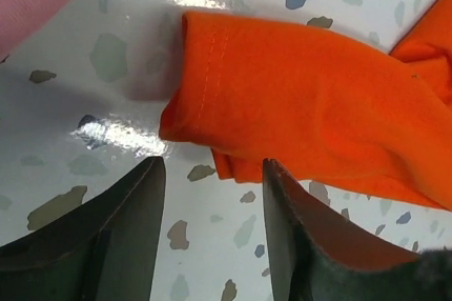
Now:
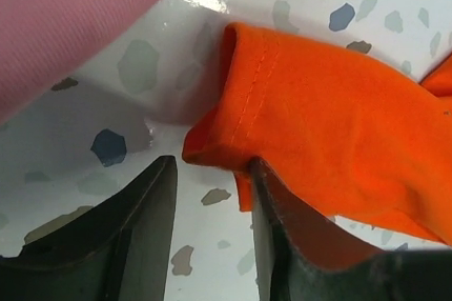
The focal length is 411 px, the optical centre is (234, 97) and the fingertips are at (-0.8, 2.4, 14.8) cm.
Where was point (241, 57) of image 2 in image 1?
[193, 42]
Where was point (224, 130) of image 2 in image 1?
[189, 109]
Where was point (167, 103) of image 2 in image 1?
[141, 88]
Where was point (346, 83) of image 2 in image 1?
[306, 58]
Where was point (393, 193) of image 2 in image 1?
[374, 158]
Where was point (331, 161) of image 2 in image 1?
[299, 130]
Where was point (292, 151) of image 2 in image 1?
[258, 123]
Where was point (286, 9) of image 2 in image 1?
out of view
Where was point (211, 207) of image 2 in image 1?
[198, 183]
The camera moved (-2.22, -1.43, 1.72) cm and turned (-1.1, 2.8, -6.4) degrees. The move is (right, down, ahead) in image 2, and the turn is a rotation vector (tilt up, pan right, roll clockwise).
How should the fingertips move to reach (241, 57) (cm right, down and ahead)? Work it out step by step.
Same point in image 1: (193, 42)
Lens distortion: small
With the camera's turn undone = (193, 42) rotated by (1.1, -2.8, 6.4) degrees = (179, 28)
Parallax in x = 179 − 241 = -62 px
Pixels from centre = 179 − 234 = -55 px
Depth = (focal length × move right − pixels from centre × move ahead) ÷ parallax = (411 × (-2.22) − (-55) × 1.72) ÷ (-62) = (-912.42 − (-94.6)) ÷ (-62) = -817.82 ÷ (-62) = 13.2 cm
Right of the camera = (x − centre x) × depth ÷ focal length = (241 − 234) × 13.2 ÷ 411 = 0.2 cm
Down from the camera = (y − centre y) × depth ÷ focal length = (57 − 97) × 13.2 ÷ 411 = -1.3 cm
Offset = (right, down, depth) − fingertips = (0.2, -1.3, 13.2) − (-0.8, 2.4, 14.8) = (1.0, -3.7, -1.6) cm
Between the fingers? no
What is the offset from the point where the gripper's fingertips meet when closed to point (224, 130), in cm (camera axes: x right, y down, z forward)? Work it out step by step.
Same point in image 1: (189, 109)
Lens distortion: small
With the camera's turn undone = (189, 109) rotated by (1.1, -2.8, 6.4) degrees = (168, 95)
Parallax in x = 168 − 224 = -56 px
Pixels from centre = 168 − 234 = -66 px
Depth = (focal length × move right − pixels from centre × move ahead) ÷ parallax = (411 × (-2.22) − (-66) × 1.72) ÷ (-56) = (-912.42 − (-113.52)) ÷ (-56) = -798.9 ÷ (-56) = 14.3 cm
Right of the camera = (x − centre x) × depth ÷ focal length = (224 − 234) × 14.3 ÷ 411 = -0.3 cm
Down from the camera = (y − centre y) × depth ÷ focal length = (130 − 97) × 14.3 ÷ 411 = 1.1 cm
Offset = (right, down, depth) − fingertips = (-0.3, 1.1, 14.3) − (-0.8, 2.4, 14.8) = (0.5, -1.3, -0.5) cm
Between the fingers? maybe
